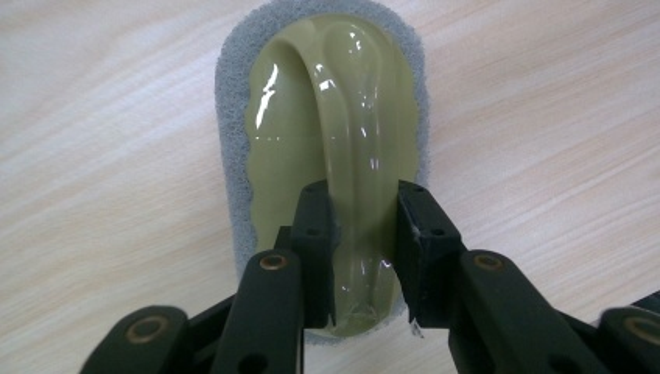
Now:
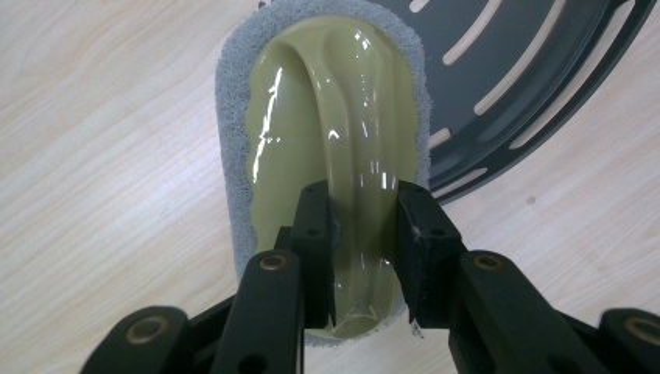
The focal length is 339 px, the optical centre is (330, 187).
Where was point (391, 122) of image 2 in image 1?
moved
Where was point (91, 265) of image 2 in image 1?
out of view
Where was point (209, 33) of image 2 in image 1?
out of view
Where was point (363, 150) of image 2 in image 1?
moved
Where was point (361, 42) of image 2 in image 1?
moved
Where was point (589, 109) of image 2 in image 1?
out of view
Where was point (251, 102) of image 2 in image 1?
moved
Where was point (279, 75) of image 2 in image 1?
moved
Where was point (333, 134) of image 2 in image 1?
moved
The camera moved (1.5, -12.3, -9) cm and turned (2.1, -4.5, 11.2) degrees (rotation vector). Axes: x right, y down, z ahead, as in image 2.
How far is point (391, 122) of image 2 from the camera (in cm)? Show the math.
In image 1: it moved, so can't triangulate
Estimated depth ≈ 9.5 cm
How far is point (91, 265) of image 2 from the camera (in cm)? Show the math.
In image 1: out of view, so can't triangulate
Estimated depth ≈ 23.2 cm
